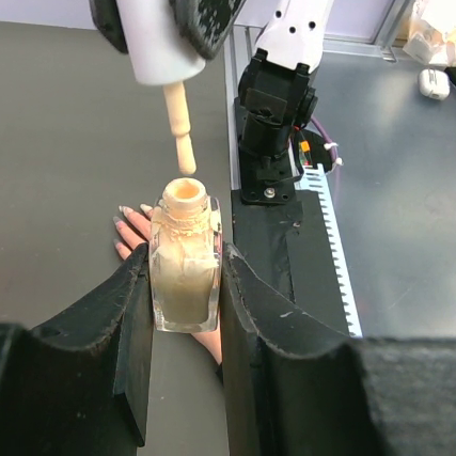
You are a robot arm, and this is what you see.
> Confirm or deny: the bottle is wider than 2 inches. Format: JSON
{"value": false}
